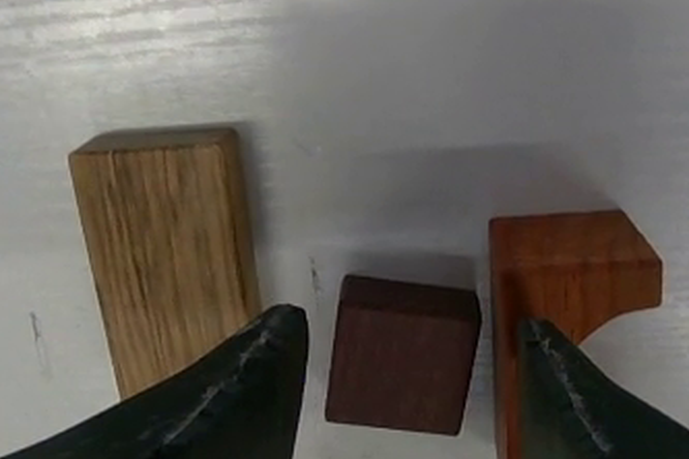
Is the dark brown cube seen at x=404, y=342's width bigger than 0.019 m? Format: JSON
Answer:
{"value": true}
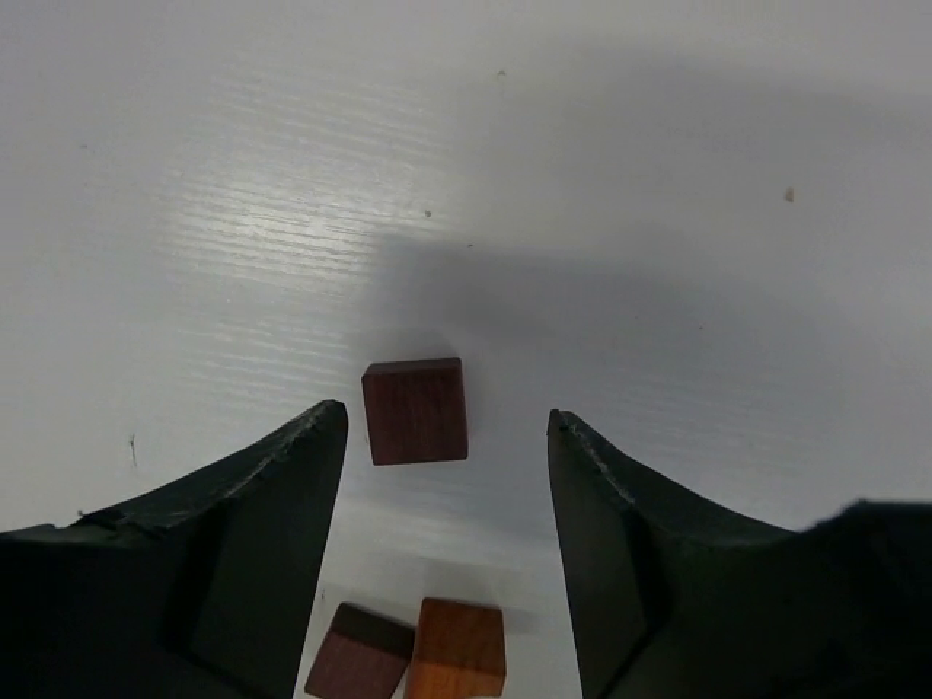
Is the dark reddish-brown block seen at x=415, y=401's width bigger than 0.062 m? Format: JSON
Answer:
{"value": false}
